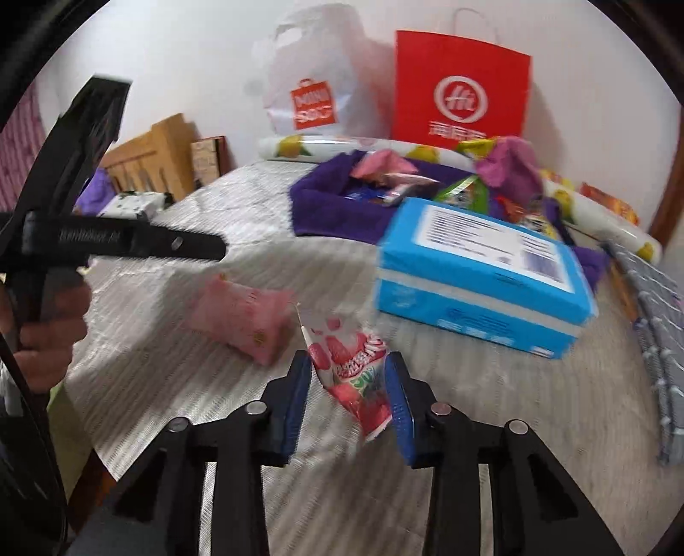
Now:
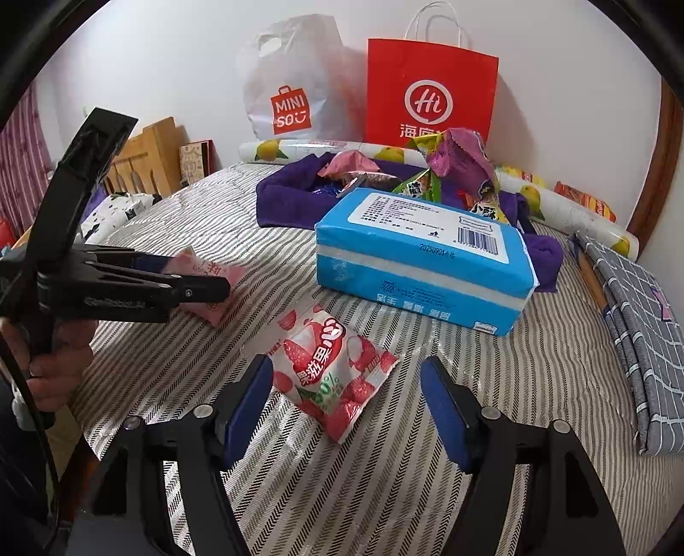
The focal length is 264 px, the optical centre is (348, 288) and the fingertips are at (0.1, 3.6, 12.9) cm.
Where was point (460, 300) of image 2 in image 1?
[523, 327]
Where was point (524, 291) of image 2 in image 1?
[582, 318]
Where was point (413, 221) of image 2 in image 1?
[479, 243]
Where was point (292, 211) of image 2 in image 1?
[332, 219]
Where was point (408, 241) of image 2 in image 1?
[482, 269]
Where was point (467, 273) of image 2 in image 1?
[534, 301]
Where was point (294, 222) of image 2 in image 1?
[334, 231]
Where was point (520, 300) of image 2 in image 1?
[577, 327]
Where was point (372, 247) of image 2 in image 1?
[442, 274]
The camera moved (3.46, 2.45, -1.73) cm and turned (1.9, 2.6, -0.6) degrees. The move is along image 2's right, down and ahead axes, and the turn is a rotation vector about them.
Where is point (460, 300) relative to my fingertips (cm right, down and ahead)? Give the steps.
Match in image 1: (523, 327)
Lens distortion: too large to triangulate
Depth ≈ 17.1 cm
Right of the camera ≈ 7.8 cm
Down from the camera ≈ 0.8 cm
Offset = (right, down, depth) - fingertips = (7.8, 0.8, 17.1) - (0.1, 3.6, 12.9) = (7.7, -2.8, 4.2) cm
If I closed now, would that point be between the fingertips? no
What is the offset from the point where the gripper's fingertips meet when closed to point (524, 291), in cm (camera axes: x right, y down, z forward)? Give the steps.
Match in image 1: (582, 318)
Lens distortion: too large to triangulate
Depth ≈ 14.6 cm
Right of the camera ≈ 11.6 cm
Down from the camera ≈ 0.2 cm
Offset = (right, down, depth) - fingertips = (11.6, 0.2, 14.6) - (0.1, 3.6, 12.9) = (11.5, -3.4, 1.7) cm
If I closed now, would that point be between the fingertips? no
